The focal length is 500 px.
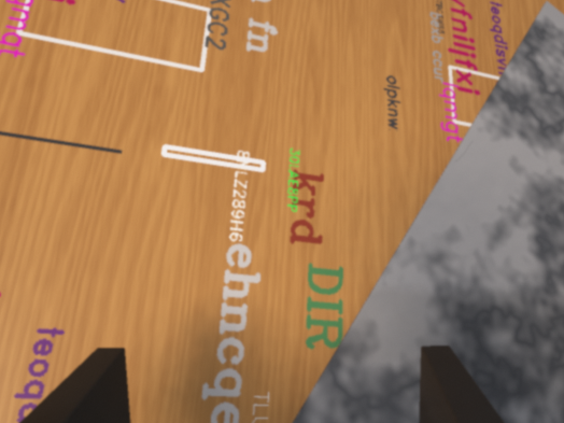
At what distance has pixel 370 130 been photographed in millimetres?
223

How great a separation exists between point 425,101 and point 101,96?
14.6 cm

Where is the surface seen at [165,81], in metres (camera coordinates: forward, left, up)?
(0.204, 0.048, 0.053)

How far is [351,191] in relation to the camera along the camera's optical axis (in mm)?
211

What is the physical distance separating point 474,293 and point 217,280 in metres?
0.108

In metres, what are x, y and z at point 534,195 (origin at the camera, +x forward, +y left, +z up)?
(0.235, -0.122, 0.008)

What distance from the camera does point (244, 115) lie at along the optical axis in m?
0.209

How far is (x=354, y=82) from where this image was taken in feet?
0.752

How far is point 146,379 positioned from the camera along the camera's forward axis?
169 millimetres

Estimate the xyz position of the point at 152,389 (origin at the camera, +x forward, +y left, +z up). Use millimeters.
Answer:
(169, 43, -59)

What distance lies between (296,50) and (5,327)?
0.159 m

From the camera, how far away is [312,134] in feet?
0.705

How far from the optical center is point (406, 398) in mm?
188

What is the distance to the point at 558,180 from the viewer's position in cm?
24.2

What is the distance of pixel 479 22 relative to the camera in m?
0.264
